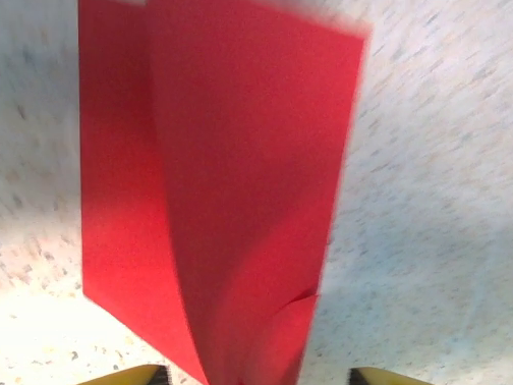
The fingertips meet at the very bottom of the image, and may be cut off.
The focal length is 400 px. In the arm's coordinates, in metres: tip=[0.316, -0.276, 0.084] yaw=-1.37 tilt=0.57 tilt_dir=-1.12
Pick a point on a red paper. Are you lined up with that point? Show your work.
Red paper: at (218, 97)
Where the gripper would land: (162, 276)
Offset right in the image ≈ 0.025 m
Offset up in the image ≈ 0.064 m
Image right, in the arm's axes = (cos(yaw), sin(yaw)) = (cos(-1.37), sin(-1.37)) = (0.199, -0.980)
Image up, in the arm's axes = (-sin(yaw), cos(yaw)) = (0.980, 0.199)
Move = offset right × image right + offset up × image up = 0.025 × (0.199, -0.980) + 0.064 × (0.980, 0.199) = (0.068, -0.012) m
New position = tip + move = (0.316, -0.276) + (0.068, -0.012) = (0.384, -0.288) m
Distance to move = √(0.068² + (-0.012)²) = 0.069 m
Lined up (within 0.02 m)? 0.069 ≥ 0.02, so no
